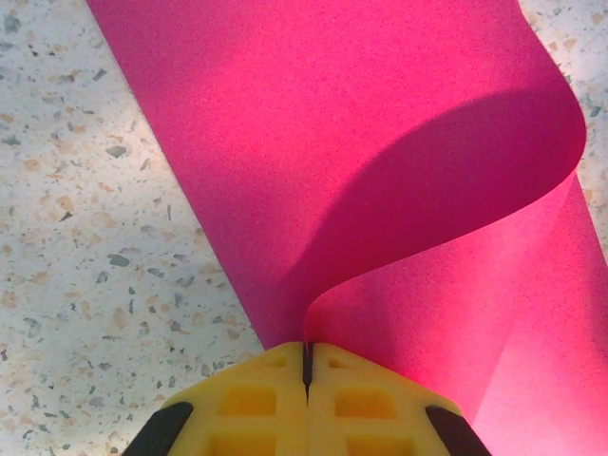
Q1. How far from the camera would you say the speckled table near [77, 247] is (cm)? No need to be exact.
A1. 9 centimeters.

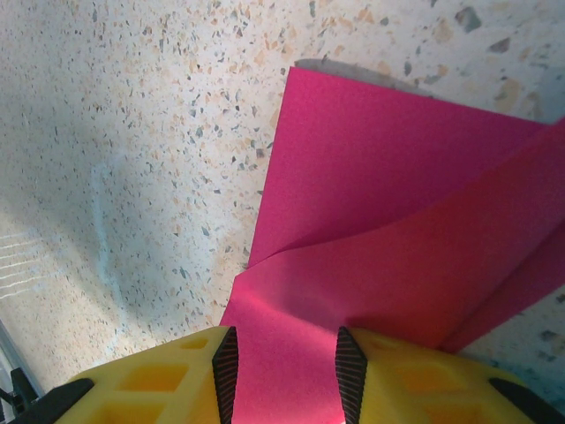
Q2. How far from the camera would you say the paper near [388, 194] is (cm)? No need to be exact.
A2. 7 centimeters.

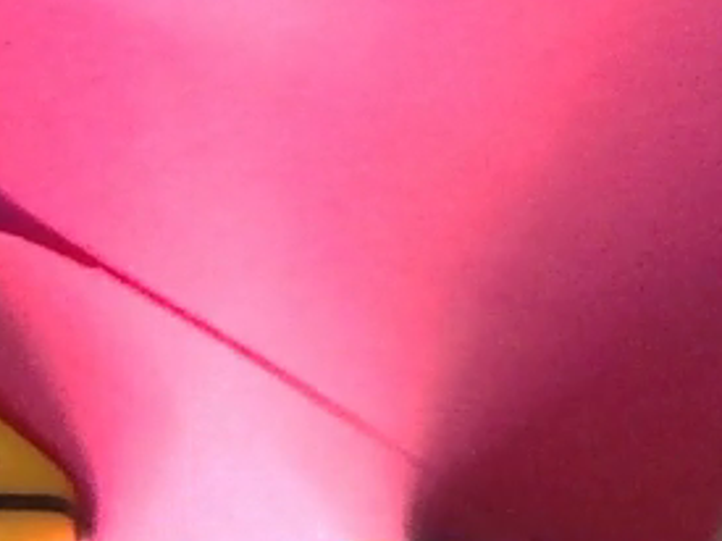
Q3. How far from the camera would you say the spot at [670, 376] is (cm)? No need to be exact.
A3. 7 centimeters.

